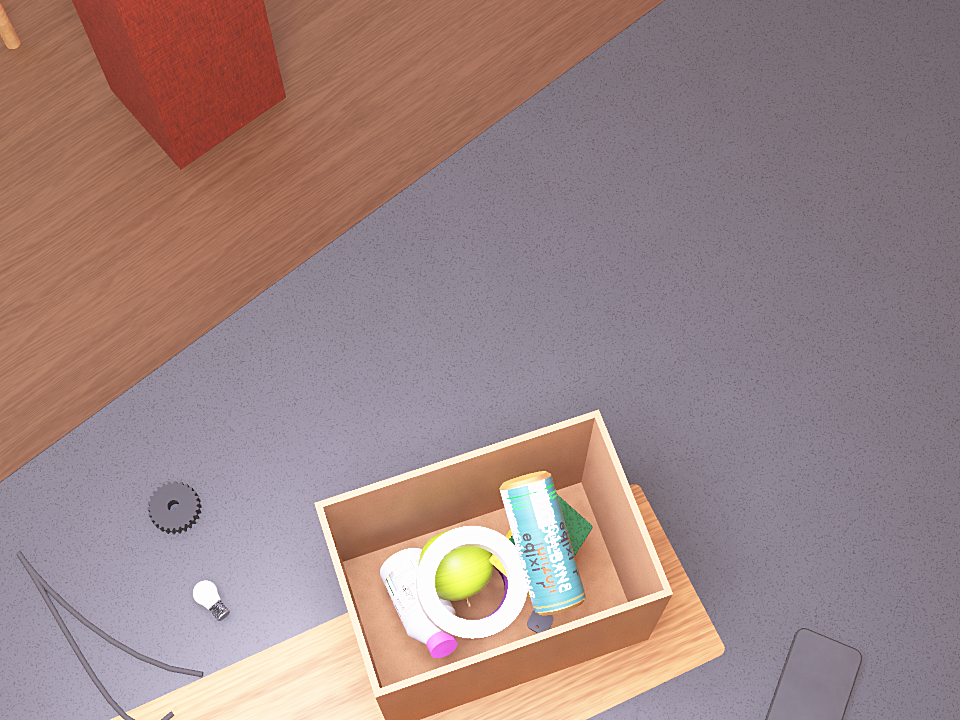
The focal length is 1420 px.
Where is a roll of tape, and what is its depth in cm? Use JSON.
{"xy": [490, 545], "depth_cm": 141.6}
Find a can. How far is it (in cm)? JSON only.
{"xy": [543, 543], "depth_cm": 137.2}
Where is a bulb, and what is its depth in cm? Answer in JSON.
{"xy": [210, 599], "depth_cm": 155.9}
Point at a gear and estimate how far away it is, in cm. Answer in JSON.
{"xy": [178, 516], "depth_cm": 160.3}
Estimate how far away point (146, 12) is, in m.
2.228
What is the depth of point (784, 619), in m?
1.573
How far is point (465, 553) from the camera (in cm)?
145.0
